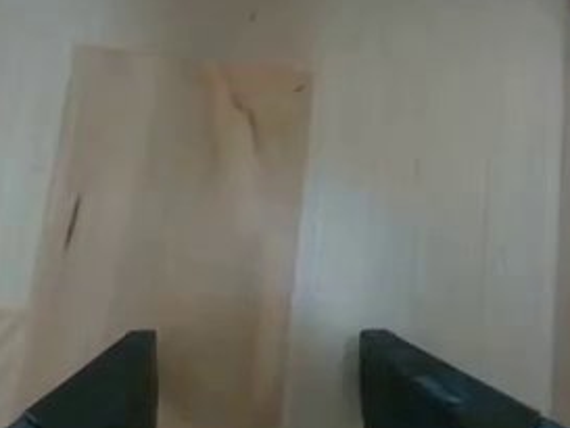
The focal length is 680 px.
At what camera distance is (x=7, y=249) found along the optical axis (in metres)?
0.106

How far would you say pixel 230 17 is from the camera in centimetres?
11.9

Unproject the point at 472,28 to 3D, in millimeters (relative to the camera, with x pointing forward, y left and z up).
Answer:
(123, -32, 32)

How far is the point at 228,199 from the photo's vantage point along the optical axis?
11.2cm

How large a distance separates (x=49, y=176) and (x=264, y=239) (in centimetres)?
3.7

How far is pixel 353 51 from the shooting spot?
0.393 ft

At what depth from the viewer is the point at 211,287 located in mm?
109

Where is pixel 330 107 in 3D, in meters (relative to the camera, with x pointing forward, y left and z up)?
(0.117, -0.007, 0.018)

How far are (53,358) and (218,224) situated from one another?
0.034 metres

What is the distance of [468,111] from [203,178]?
46 millimetres

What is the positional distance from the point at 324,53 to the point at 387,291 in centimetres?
4.2

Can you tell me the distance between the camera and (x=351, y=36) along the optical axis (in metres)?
0.120

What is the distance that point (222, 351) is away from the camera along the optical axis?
107mm

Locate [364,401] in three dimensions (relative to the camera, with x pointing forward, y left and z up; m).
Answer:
(0.104, -0.012, -0.029)

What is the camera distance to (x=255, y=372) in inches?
4.22

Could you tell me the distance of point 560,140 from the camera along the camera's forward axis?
12.1cm

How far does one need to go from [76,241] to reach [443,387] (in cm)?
6.0

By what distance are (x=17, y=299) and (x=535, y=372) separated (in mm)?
84
